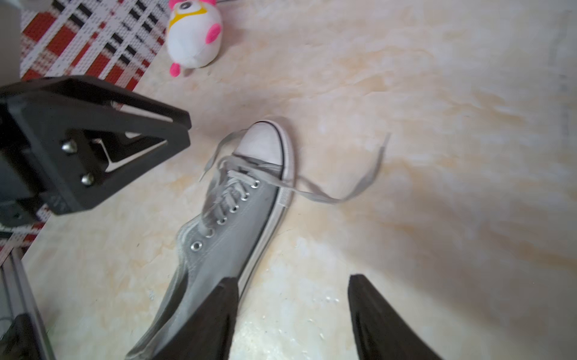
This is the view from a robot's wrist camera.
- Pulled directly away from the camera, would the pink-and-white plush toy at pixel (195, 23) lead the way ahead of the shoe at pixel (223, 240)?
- Yes.
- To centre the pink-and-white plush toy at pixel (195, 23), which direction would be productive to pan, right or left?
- Left.
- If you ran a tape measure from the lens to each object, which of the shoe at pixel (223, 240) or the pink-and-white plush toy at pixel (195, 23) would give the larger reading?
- The pink-and-white plush toy.
